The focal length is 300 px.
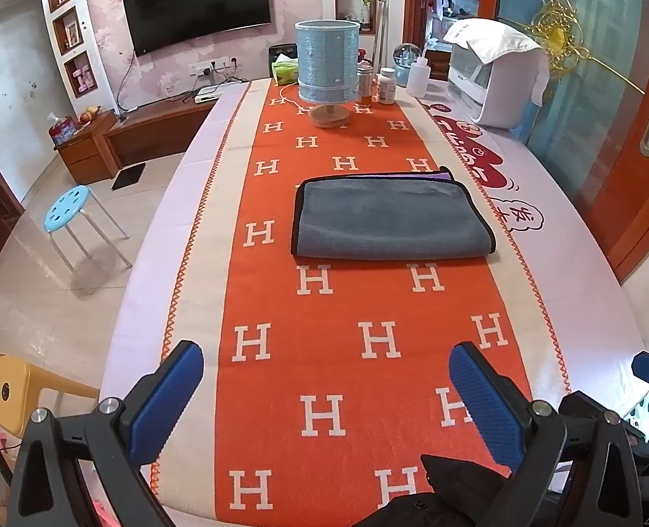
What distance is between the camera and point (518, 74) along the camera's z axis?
50.9cm

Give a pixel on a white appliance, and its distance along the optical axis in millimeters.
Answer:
(502,75), 520 millimeters

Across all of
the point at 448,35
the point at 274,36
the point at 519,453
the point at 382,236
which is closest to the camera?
the point at 519,453

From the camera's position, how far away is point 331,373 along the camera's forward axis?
1.019 ft

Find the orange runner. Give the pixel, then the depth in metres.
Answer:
(348, 343), 0.332 metres

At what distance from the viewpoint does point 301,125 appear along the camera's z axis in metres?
0.649

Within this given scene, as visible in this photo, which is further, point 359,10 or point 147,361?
point 359,10

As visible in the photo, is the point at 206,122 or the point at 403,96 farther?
the point at 403,96

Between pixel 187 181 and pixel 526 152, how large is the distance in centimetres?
82.9

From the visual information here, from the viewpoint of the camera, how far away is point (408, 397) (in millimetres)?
290

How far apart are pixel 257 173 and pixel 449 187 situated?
354mm

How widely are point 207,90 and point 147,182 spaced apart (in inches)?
32.24

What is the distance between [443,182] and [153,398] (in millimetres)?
526

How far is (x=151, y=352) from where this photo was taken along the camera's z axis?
322 millimetres

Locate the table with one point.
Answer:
(578, 271)

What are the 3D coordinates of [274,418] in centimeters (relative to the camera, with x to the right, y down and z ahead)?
(-5.3, 16.5, 28.0)

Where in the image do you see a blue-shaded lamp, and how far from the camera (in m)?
[326, 71], 0.509 m

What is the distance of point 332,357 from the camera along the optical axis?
1.054 ft

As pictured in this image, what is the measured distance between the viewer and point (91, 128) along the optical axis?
1.556 m

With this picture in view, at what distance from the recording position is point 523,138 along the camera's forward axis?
2.158 feet

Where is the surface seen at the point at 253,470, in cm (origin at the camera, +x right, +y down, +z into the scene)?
(-7.3, 21.4, 24.3)
